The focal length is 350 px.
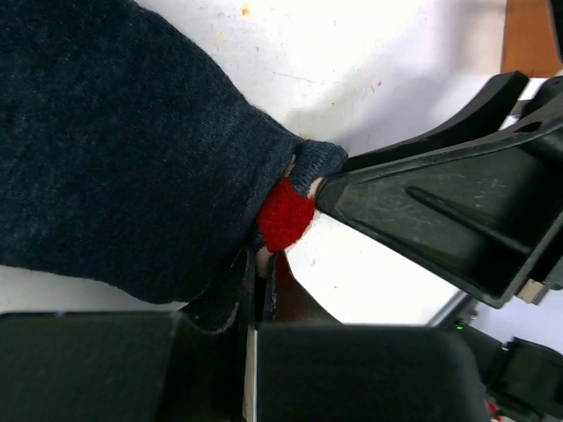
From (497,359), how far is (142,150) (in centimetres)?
47.9

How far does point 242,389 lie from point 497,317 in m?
0.804

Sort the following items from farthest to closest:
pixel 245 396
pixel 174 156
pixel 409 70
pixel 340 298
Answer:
pixel 340 298, pixel 409 70, pixel 174 156, pixel 245 396

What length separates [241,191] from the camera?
0.132m

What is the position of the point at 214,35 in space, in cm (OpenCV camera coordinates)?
(-2.2, -6.0, 11.6)

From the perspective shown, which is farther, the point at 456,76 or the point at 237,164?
the point at 456,76

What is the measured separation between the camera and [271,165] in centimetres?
13.8

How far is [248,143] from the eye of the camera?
129 mm

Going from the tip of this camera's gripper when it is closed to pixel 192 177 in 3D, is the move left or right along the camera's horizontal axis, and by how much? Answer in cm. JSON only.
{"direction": "left", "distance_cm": 2.4}

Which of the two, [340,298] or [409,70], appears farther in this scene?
[340,298]

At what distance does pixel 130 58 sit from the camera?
0.095m

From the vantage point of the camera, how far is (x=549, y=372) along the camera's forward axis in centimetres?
37.4

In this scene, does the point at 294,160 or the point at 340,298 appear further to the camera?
the point at 340,298

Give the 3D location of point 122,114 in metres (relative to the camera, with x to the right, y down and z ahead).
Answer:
(-0.045, -0.028, 0.097)

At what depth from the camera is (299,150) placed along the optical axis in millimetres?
144

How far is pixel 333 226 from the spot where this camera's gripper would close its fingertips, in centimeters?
7.0

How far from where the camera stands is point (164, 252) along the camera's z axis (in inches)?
4.67

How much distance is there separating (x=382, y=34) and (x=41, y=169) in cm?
16.8

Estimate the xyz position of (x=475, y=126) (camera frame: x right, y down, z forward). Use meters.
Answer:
(0.096, -0.043, 0.168)

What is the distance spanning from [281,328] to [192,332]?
0.53 inches

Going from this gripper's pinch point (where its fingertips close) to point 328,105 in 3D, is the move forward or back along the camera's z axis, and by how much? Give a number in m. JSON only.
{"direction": "forward", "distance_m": 0.019}

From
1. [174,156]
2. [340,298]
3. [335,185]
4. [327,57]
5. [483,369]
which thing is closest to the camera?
[174,156]

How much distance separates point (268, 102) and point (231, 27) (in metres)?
0.032

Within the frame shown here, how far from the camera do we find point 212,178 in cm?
12.2

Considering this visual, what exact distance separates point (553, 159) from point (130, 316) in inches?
5.77

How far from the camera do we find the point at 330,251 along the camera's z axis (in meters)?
0.214

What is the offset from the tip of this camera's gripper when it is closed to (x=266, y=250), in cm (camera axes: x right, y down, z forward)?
(0.0, -0.3, -1.4)
